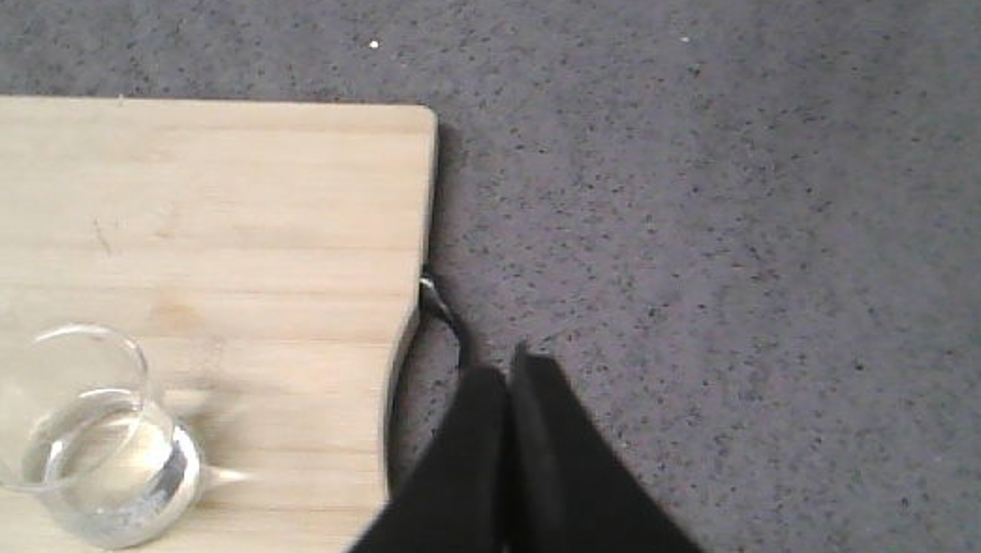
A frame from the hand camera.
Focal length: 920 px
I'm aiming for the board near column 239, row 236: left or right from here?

left

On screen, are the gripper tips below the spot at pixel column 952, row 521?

no

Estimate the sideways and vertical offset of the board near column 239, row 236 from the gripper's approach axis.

10.4 centimetres left, then 7.7 centimetres down

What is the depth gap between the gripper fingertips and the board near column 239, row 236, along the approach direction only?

23.5 centimetres

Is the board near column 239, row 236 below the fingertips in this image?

no

